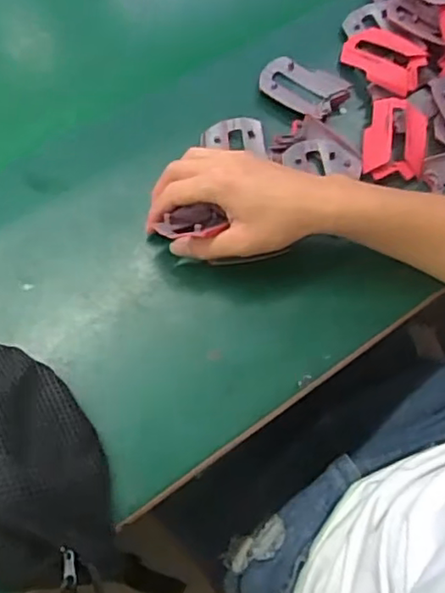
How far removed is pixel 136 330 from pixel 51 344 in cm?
6.5

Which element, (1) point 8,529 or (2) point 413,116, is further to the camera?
(2) point 413,116

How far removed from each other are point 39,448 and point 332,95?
386mm

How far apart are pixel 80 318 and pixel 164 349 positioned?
7.1cm

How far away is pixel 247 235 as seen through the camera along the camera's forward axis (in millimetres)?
453

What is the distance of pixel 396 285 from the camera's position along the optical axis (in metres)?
0.509

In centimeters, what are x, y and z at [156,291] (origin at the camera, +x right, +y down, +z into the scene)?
(-5.4, -0.4, 49.9)

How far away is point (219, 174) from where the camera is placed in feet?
1.470

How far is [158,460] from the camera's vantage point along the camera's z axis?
18.05 inches

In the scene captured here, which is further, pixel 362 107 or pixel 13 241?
pixel 362 107

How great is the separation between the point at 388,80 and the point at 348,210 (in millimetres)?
187

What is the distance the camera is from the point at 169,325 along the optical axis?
491 mm

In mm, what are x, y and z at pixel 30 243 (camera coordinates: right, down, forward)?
(-157, -44, 504)

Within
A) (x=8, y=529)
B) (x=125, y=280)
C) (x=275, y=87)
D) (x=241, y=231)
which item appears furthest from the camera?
(x=275, y=87)

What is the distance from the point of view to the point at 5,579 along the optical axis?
0.392 m

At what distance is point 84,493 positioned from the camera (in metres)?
0.420

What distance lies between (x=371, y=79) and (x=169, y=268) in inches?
10.33

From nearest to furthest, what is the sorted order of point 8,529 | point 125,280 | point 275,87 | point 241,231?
point 8,529 < point 241,231 < point 125,280 < point 275,87

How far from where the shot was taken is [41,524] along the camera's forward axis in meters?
0.387

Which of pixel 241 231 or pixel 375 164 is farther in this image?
pixel 375 164

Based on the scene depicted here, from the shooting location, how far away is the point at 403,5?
590mm

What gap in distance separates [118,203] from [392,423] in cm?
32.2

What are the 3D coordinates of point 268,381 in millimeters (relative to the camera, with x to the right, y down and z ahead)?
(36, 67, 486)
